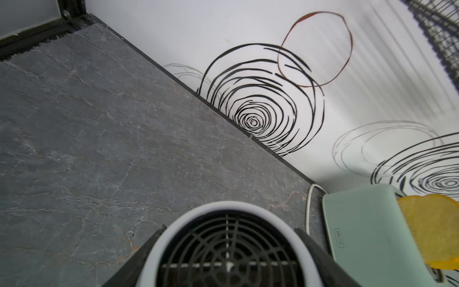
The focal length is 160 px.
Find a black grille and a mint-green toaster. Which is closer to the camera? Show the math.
Black grille: pixel (228, 249), depth ≈ 7.1 cm
Mint-green toaster: pixel (375, 251), depth ≈ 32.7 cm
Depths: 7.1 < 32.7
Answer: black grille
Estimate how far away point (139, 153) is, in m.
0.258
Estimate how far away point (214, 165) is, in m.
0.326
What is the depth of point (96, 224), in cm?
19.8
